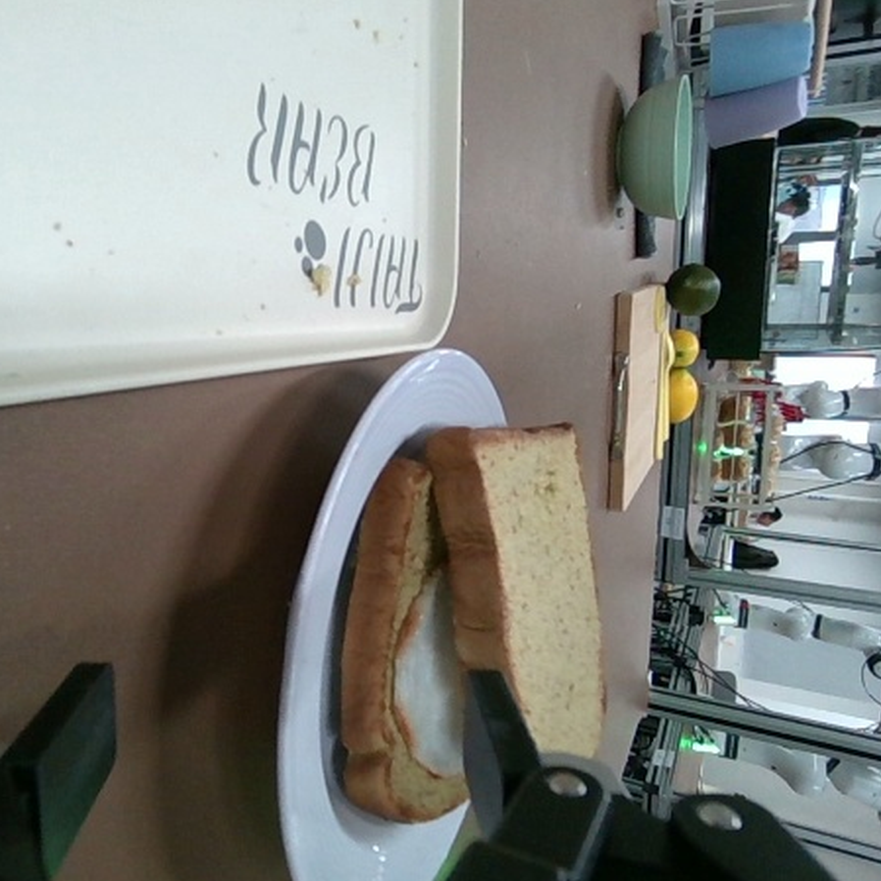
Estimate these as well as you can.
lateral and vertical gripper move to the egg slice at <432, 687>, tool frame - right: 1.8 in, down: 1.6 in
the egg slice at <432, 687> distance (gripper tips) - 5.1 in
